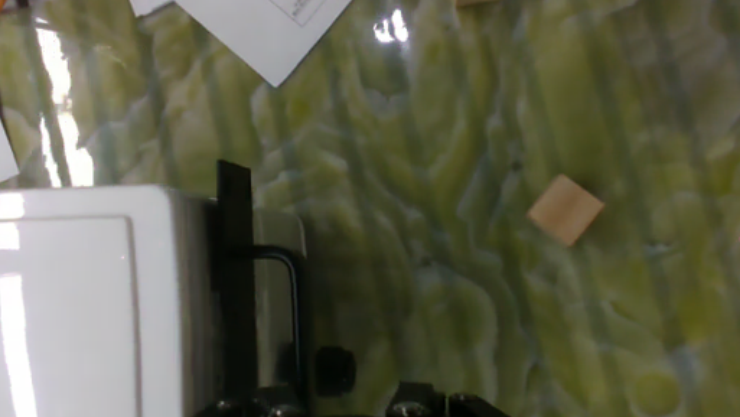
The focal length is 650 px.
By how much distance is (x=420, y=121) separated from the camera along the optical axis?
1.351ft

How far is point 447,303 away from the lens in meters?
0.40

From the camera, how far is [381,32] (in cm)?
41.8

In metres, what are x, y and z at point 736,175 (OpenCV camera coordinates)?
(0.214, -0.019, 0.387)

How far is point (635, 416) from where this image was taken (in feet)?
1.26

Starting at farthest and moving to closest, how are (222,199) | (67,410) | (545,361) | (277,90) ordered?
(277,90)
(545,361)
(222,199)
(67,410)

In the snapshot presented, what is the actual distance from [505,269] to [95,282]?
0.25 metres

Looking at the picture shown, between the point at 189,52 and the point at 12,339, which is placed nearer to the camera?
the point at 12,339

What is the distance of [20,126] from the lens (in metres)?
0.44

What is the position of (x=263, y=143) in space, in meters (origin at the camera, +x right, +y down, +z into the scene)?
(-0.069, -0.042, 0.423)

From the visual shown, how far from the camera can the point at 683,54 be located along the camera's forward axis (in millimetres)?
395

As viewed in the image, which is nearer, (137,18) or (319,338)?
(319,338)

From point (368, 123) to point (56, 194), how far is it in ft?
0.74

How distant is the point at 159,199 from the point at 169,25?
10.06 inches

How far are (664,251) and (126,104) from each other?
35.3 cm

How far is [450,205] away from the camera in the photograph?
0.41 metres

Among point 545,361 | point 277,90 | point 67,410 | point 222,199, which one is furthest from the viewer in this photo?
point 277,90

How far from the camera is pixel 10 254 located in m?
0.22

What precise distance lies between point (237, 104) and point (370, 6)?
10.7 centimetres

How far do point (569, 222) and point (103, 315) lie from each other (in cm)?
25.3

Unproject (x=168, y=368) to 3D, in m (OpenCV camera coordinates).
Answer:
(-0.067, 0.053, 0.215)

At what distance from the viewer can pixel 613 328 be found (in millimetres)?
390

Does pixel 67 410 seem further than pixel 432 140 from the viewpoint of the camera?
No
